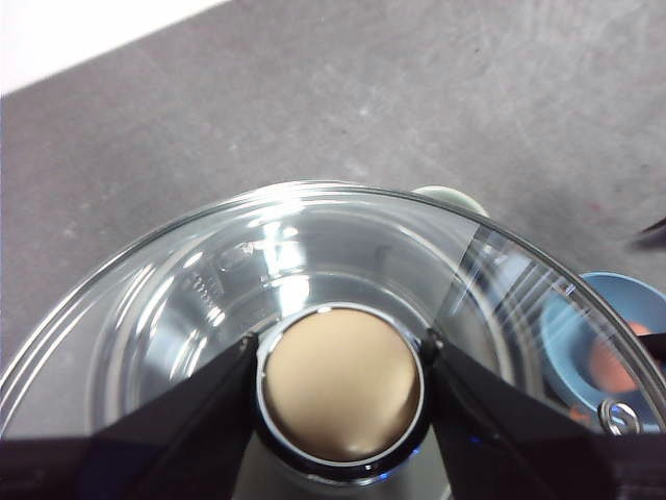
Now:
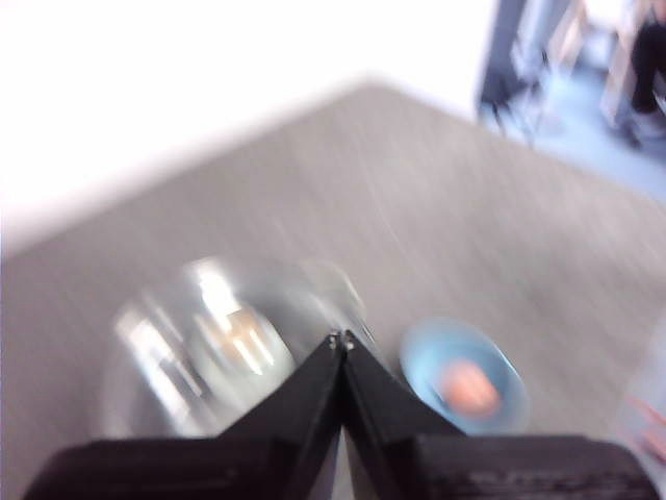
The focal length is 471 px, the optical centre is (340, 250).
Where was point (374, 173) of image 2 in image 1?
[499, 43]
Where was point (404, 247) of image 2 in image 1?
[540, 155]
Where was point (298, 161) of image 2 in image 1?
[393, 22]
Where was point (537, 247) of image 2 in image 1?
out of view
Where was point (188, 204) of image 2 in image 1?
[249, 77]
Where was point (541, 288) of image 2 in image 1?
out of view
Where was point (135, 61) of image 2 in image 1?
out of view
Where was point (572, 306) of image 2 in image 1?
out of view
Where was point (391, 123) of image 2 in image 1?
out of view
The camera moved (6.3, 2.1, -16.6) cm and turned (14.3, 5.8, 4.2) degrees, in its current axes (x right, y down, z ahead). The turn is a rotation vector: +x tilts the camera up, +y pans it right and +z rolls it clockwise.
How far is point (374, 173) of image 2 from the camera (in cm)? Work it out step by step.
Same point in image 1: (499, 43)
Lens distortion: small
With the camera's turn undone = (499, 43) rotated by (-14.3, -5.8, -4.2) degrees = (428, 167)
Parallax in x = 428 - 374 = 54 px
Pixels from centre = 428 - 340 = 88 px
Depth = (focal length × move right - pixels from centre × move ahead) / parallax = (471 × 6.3 - 88 × (-16.6)) / 54 = (2967.3 - (-1460.8)) / 54 = 4428.1 / 54 = 82.0 cm
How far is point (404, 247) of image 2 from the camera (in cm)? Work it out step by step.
Same point in image 1: (540, 155)
Lens distortion: small
With the camera's turn undone = (540, 155) rotated by (-14.3, -5.8, -4.2) degrees = (479, 263)
Parallax in x = 479 - 404 = 75 px
Pixels from centre = 479 - 340 = 139 px
Depth = (focal length × move right - pixels from centre × move ahead) / parallax = (471 × 6.3 - 139 × (-16.6)) / 75 = (2967.3 - (-2307.4)) / 75 = 5274.7 / 75 = 70.3 cm
